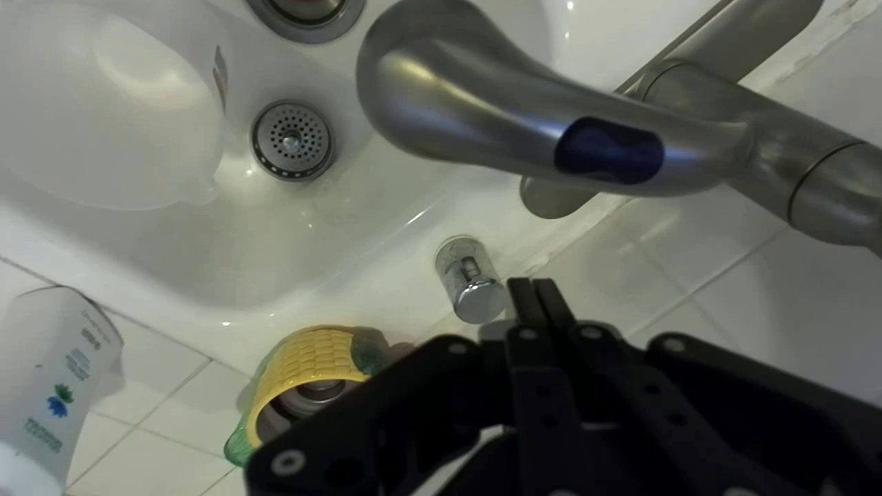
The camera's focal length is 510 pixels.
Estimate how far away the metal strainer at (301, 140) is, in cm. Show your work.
Actual size ~ 8.0 cm
Endpoints: (251, 140), (332, 140)
Size in the image = 332 - 251 = 81 px
Depth = focal length * actual size / size in the image = 510 * 8.0 / 81 = 50.4 cm
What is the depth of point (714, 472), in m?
0.07
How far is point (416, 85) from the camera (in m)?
0.15
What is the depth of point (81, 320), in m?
0.36
